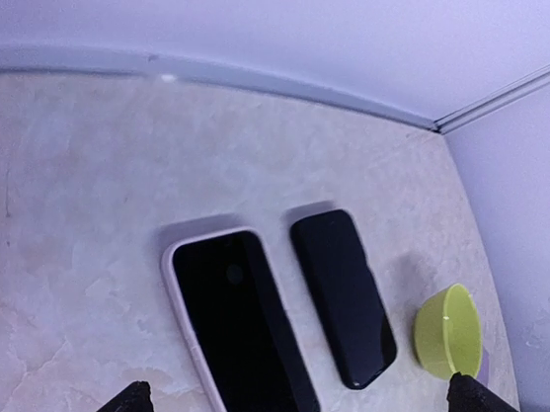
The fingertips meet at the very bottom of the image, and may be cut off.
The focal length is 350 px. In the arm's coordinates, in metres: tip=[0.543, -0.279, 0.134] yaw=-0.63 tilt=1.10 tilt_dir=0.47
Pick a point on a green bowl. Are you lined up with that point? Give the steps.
Green bowl: pixel (443, 320)
Where the gripper would land, going straight down: (163, 391)
Error right in the picture ≈ 0.249 m
Error up in the picture ≈ 0.061 m
Picture right, in the arm's axes = (cos(yaw), sin(yaw)) = (cos(-0.63), sin(-0.63)) = (0.808, -0.589)
Picture up, in the arm's axes = (-sin(yaw), cos(yaw)) = (0.589, 0.808)
Move = error right * picture right + error up * picture up = 0.249 * (0.808, -0.589) + 0.061 * (0.589, 0.808) = (0.237, -0.097) m
New position = tip + move = (0.543, -0.279) + (0.237, -0.097) = (0.780, -0.376) m
Length of the move = sqrt(0.237^2 + (-0.097)^2) = 0.256 m
Lined up (within 0.02 m)? 0.256 >= 0.02, so no
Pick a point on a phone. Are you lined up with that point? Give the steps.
Phone: pixel (327, 243)
Where the gripper would land, going straight down: (163, 391)
Error right in the picture ≈ 0.122 m
Error up in the picture ≈ 0.121 m
Picture right, in the arm's axes = (cos(yaw), sin(yaw)) = (cos(-0.63), sin(-0.63)) = (0.808, -0.589)
Picture up, in the arm's axes = (-sin(yaw), cos(yaw)) = (0.589, 0.808)
Move = error right * picture right + error up * picture up = 0.122 * (0.808, -0.589) + 0.121 * (0.589, 0.808) = (0.170, 0.026) m
New position = tip + move = (0.543, -0.279) + (0.170, 0.026) = (0.713, -0.253) m
Length of the move = sqrt(0.170^2 + 0.026^2) = 0.172 m
Lined up (within 0.02 m)? 0.172 >= 0.02, so no
